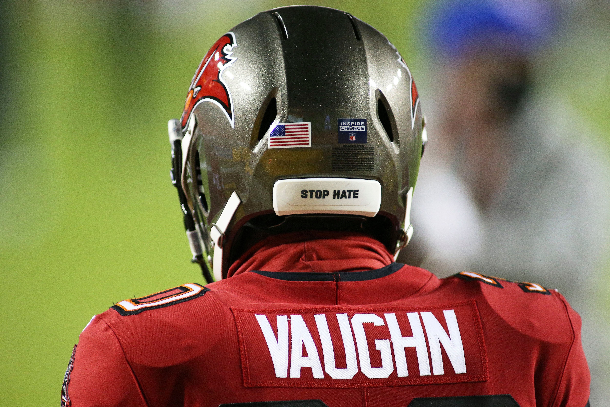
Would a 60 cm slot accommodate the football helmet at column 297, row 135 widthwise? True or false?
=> True.
